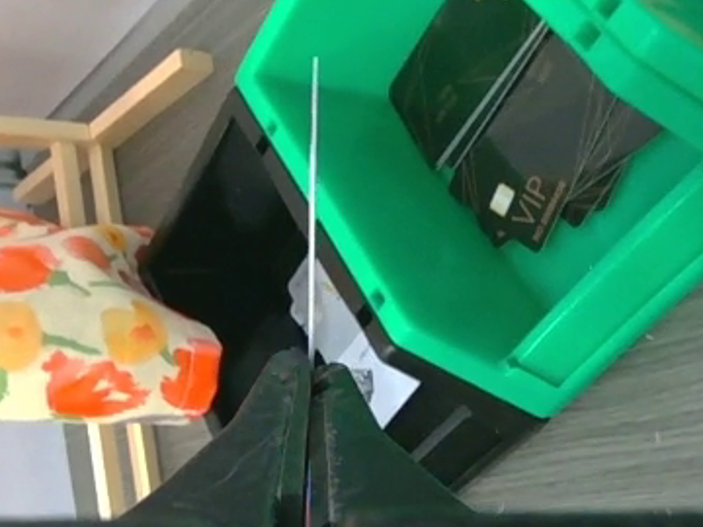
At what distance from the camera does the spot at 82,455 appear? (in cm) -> 64.6 centimeters
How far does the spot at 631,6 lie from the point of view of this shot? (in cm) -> 22.0 centimeters
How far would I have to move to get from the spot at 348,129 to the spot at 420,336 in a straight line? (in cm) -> 10.7 centimeters
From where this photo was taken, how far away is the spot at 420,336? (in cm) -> 28.6 centimeters
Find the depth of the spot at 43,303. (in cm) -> 33.6 centimeters
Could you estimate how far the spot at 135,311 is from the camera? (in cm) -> 35.5 centimeters
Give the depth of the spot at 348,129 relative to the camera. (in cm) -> 35.2 centimeters
